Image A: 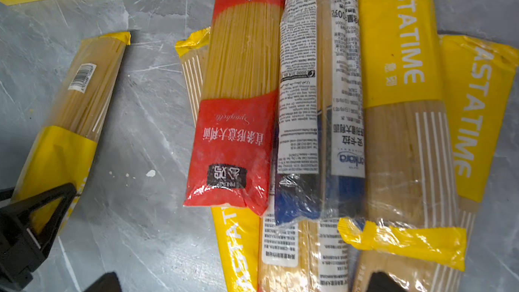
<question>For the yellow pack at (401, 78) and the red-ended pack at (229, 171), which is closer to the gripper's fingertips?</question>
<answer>the red-ended pack</answer>
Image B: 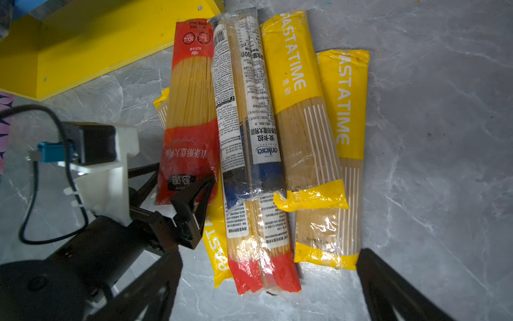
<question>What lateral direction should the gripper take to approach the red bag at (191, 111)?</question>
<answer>left</answer>
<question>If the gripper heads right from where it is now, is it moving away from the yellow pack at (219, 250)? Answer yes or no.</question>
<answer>yes</answer>
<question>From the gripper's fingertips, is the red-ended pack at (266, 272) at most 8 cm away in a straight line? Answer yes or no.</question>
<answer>no</answer>
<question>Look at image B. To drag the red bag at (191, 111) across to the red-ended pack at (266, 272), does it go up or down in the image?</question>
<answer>down</answer>
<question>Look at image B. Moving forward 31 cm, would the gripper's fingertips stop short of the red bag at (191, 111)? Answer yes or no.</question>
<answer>no</answer>
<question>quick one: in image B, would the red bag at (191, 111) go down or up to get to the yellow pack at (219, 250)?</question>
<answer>down</answer>
